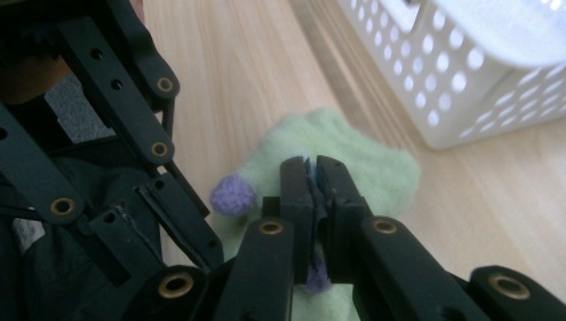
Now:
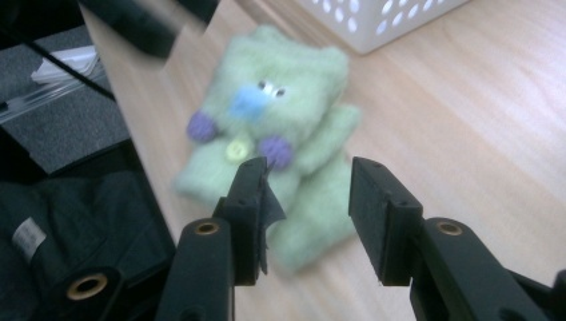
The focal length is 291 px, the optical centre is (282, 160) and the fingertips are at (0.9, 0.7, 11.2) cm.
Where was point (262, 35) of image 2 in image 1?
[320, 120]
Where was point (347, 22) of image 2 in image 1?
[429, 112]
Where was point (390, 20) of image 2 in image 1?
[479, 127]
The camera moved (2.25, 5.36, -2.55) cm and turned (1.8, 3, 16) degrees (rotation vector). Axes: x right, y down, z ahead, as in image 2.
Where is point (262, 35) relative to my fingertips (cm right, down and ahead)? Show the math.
In image 1: (320, 120)
Lens distortion: small
Corrected for the turn = (320, 120) rotated by (-1.8, -3, -16) degrees = (294, 123)
Shift in y = 123 - 35 = 88 px
Pixels from centre = 123 - 160 = -37 px
Depth = (focal length × move down - pixels from centre × move ahead) / shift = (291 × 5.36 - (-37) × (-2.55)) / 88 = (1559.76 - 94.35) / 88 = 1465.41 / 88 = 16.7 cm
Right of the camera = (x - centre x) × depth / focal length = (262 - 282) × 16.7 / 291 = -1.1 cm
Down from the camera = (y - centre y) × depth / focal length = (35 - 160) × 16.7 / 291 = -7.2 cm
Offset = (right, down, depth) - fingertips = (-1.1, -7.2, 16.7) - (0.9, 0.7, 11.2) = (-2.0, -7.9, 5.5) cm
Between the fingers? no
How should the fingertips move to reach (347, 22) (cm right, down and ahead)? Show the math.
In image 1: (429, 112)
Lens distortion: small
Corrected for the turn = (429, 112) rotated by (-1.8, -3, -16) degrees = (393, 87)
Shift in y = 87 - 22 = 65 px
Pixels from centre = 87 - 160 = -73 px
Depth = (focal length × move down - pixels from centre × move ahead) / shift = (291 × 5.36 - (-73) × (-2.55)) / 65 = (1559.76 - 186.15) / 65 = 1373.61 / 65 = 21.1 cm
Right of the camera = (x - centre x) × depth / focal length = (347 - 282) × 21.1 / 291 = 4.7 cm
Down from the camera = (y - centre y) × depth / focal length = (22 - 160) × 21.1 / 291 = -10.0 cm
Offset = (right, down, depth) - fingertips = (4.7, -10.0, 21.1) - (0.9, 0.7, 11.2) = (3.8, -10.7, 9.9) cm
Between the fingers? no
